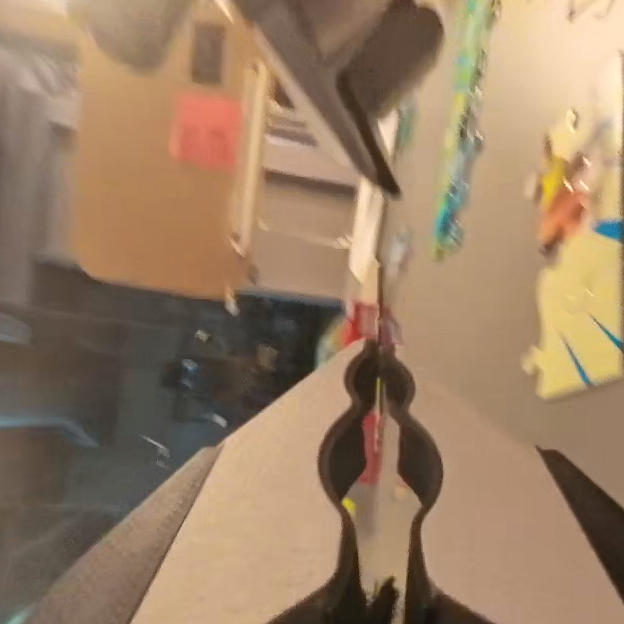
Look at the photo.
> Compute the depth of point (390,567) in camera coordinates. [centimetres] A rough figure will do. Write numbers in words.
forty-one centimetres
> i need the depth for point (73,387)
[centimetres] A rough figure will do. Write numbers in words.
four hundred eighty-four centimetres
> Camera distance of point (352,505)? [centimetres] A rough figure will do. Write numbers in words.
fifty-nine centimetres
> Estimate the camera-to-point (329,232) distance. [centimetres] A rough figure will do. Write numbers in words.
four hundred sixty-two centimetres
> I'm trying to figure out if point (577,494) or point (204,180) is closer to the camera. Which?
point (577,494)
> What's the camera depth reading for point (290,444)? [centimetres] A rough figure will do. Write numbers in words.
ten centimetres
